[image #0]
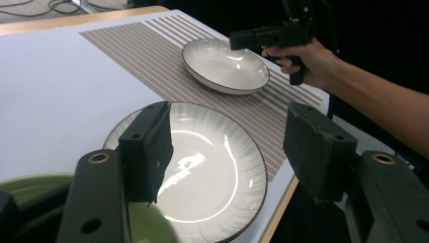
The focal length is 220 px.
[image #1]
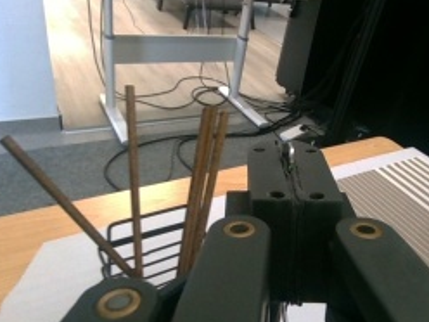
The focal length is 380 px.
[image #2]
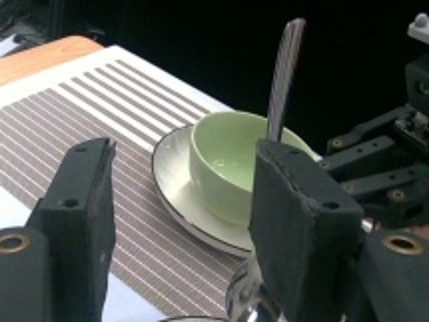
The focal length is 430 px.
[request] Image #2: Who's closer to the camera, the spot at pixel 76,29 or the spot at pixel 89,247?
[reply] Of the two, the spot at pixel 76,29 and the spot at pixel 89,247, the one nearest the camera is the spot at pixel 89,247.
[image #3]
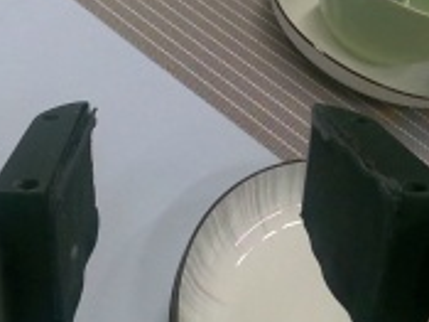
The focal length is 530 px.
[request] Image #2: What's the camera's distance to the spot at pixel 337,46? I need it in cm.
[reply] Along the camera's viewing axis, the spot at pixel 337,46 is 120.2 cm out.
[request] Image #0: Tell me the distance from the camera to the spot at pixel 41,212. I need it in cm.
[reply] The picture puts the spot at pixel 41,212 at a depth of 6.2 cm.
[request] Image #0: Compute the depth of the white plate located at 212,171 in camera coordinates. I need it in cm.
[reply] The distance from the camera to the white plate located at 212,171 comes out to 27.2 cm.
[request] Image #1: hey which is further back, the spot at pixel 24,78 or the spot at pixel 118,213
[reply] Seen from the camera, of the spot at pixel 24,78 and the spot at pixel 118,213 the further one is the spot at pixel 24,78.
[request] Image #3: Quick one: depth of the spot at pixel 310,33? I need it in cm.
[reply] The spot at pixel 310,33 sits 39.4 cm from the camera.
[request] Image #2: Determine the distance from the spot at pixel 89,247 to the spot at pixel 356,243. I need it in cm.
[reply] The vector from the spot at pixel 89,247 to the spot at pixel 356,243 has a length of 4.9 cm.
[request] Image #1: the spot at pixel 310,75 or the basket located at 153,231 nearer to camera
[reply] Looking at the spot at pixel 310,75 and the basket located at 153,231, what sits nearer the lens is the basket located at 153,231.
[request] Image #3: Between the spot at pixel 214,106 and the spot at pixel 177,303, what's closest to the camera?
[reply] Of the spot at pixel 214,106 and the spot at pixel 177,303, the shallower in depth is the spot at pixel 177,303.
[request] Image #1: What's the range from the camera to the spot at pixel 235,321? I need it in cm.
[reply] The distance between the lens and the spot at pixel 235,321 is 5.3 cm.
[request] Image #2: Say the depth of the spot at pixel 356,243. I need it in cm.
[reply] The estimated depth of the spot at pixel 356,243 from the camera is 8.2 cm.
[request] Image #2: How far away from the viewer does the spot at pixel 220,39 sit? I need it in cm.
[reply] From the lens, the spot at pixel 220,39 is about 140.2 cm away.
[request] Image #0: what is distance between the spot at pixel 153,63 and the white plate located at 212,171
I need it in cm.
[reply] As the crow flies, the spot at pixel 153,63 to the white plate located at 212,171 is 25.7 cm.
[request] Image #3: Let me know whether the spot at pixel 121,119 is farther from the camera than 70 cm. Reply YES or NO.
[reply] NO
